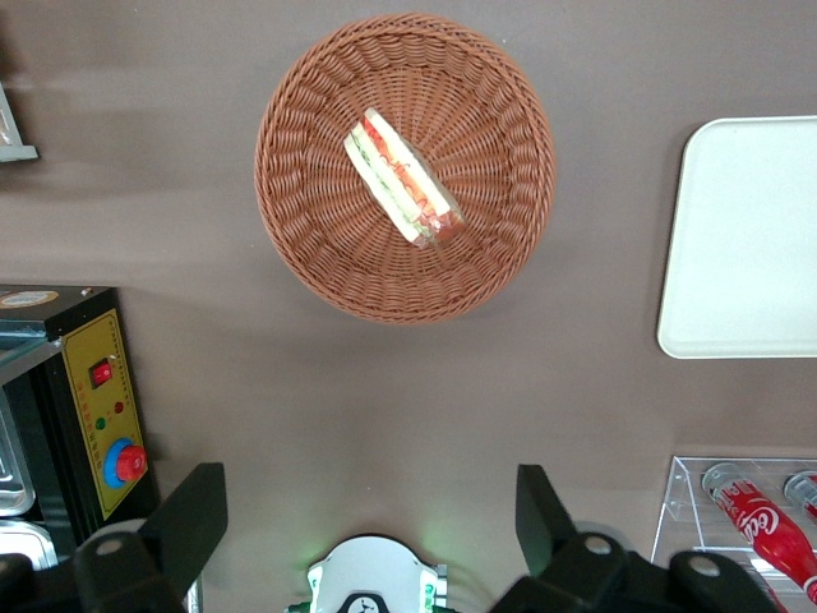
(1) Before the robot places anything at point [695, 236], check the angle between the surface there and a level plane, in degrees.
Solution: 0
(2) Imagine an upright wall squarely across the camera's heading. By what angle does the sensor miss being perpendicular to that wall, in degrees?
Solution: 19
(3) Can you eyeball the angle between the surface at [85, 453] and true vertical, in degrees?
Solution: 1
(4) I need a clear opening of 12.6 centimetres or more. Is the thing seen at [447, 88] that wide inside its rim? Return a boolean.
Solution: True
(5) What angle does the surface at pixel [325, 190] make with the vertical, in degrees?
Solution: 87
